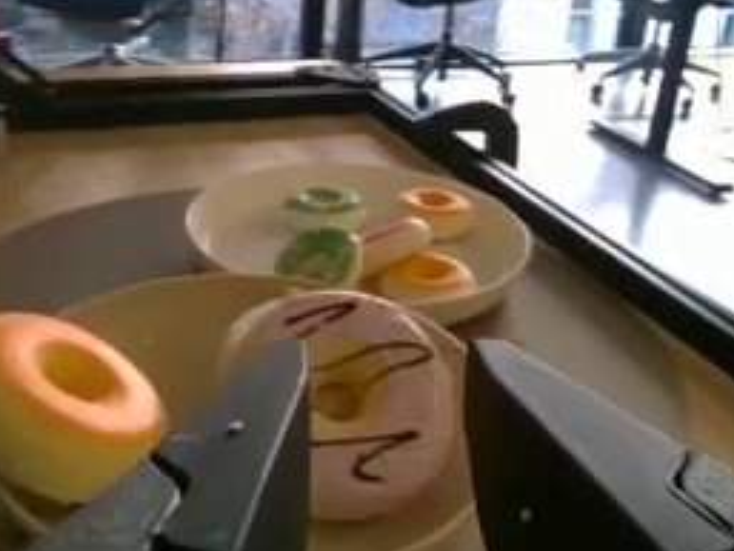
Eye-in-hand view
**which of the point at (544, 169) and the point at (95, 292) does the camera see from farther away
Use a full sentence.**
When the point at (544, 169) and the point at (95, 292) are compared by camera distance, the farther is the point at (544, 169).

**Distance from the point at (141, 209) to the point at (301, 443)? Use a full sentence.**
Between the point at (301, 443) and the point at (141, 209), the distance is 0.511 meters.

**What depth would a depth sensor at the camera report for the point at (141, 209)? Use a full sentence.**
In camera coordinates, the point at (141, 209) has a depth of 0.579 meters.

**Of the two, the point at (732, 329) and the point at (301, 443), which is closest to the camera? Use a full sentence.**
In this photo, of the point at (732, 329) and the point at (301, 443), the one closer to the camera is the point at (301, 443).

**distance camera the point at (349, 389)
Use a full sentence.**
The camera sees the point at (349, 389) at a depth of 0.332 meters.

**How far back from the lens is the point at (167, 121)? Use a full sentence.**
From where the picture was taken, the point at (167, 121) is about 0.744 meters away.

